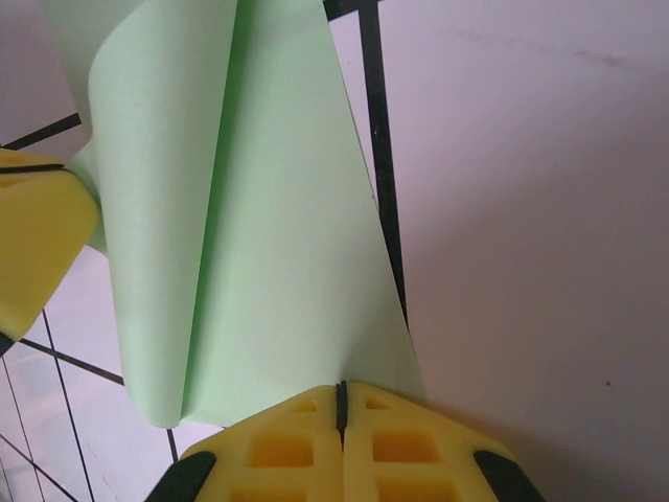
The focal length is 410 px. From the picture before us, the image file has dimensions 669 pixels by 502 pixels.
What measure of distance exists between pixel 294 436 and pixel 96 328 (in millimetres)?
135

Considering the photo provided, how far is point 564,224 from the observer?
6.0cm

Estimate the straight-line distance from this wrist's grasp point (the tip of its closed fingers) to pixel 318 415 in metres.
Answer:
0.02

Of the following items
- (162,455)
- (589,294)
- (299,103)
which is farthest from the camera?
(162,455)

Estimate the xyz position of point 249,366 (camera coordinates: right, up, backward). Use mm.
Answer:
(-23, -30, -111)

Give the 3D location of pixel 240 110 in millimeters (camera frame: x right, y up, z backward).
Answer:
(-21, 32, -91)

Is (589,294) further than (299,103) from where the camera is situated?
No

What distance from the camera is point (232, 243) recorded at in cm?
10.3

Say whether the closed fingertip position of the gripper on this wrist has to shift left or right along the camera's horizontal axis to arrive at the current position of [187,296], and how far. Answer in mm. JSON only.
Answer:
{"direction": "left", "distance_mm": 41}

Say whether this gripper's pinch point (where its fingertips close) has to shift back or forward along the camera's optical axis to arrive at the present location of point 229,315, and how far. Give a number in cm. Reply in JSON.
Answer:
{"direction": "forward", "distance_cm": 1.8}

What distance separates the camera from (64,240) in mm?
106

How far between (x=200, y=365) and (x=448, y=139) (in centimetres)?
9.8

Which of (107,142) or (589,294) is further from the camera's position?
(107,142)

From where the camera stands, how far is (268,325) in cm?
10.3

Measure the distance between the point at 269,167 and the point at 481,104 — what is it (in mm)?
46

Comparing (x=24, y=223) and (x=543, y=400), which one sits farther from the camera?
(x=24, y=223)

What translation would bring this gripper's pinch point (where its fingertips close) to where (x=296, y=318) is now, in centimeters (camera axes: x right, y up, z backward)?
(-1.1, 2.0, -0.4)

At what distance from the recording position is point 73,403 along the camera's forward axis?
0.21 metres

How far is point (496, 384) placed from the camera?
7.2 cm

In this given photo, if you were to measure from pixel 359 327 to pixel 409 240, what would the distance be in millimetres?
23

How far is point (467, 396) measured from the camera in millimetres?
76

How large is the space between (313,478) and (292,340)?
0.144 feet

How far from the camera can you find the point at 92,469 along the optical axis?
214mm

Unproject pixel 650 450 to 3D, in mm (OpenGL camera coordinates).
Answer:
(47, -29, -60)

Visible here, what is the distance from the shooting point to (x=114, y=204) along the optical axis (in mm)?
94

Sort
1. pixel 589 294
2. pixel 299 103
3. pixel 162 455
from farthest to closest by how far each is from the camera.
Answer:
pixel 162 455
pixel 299 103
pixel 589 294

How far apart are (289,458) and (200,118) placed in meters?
0.07
